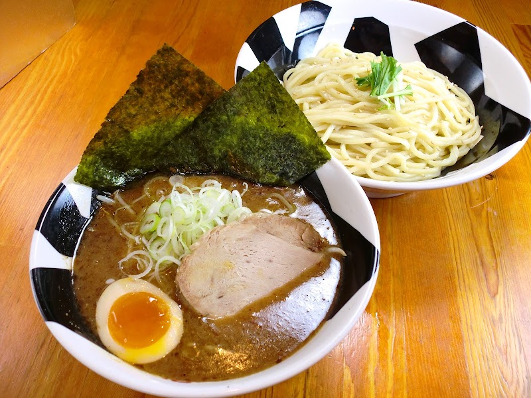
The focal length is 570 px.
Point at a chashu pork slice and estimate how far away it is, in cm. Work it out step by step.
Location: (246, 262)
Endpoints: (181, 291), (316, 231)
Span in pixels = sqrt((316 - 181)^2 + (291 - 231)^2) = 148 px
Real span ≈ 9.0 cm
Depth = focal length * real span / span in pixels = 570 * 9.0 / 148 = 34.7 cm
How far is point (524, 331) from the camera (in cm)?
37.1
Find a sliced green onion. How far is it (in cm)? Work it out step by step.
Location: (188, 219)
Endpoints: (144, 244), (246, 184)
Span in pixels = sqrt((246 - 144)^2 + (244 - 184)^2) = 118 px
Real span ≈ 7.4 cm
Depth = focal length * real span / span in pixels = 570 * 7.4 / 118 = 35.7 cm
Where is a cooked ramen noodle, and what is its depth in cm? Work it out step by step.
Location: (379, 128)
Endpoints: (283, 80), (472, 146)
Span in pixels = sqrt((472 - 283)^2 + (146 - 80)^2) = 200 px
Real span ≈ 15.7 cm
Depth = focal length * real span / span in pixels = 570 * 15.7 / 200 = 44.7 cm
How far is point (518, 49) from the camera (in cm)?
56.8
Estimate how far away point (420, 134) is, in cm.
44.0
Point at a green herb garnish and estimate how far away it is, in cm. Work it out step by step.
Location: (384, 81)
Endpoints: (380, 53), (397, 109)
Span in pixels = sqrt((397 - 380)^2 + (109 - 53)^2) = 59 px
Real span ≈ 4.4 cm
Depth = focal length * real span / span in pixels = 570 * 4.4 / 59 = 42.5 cm
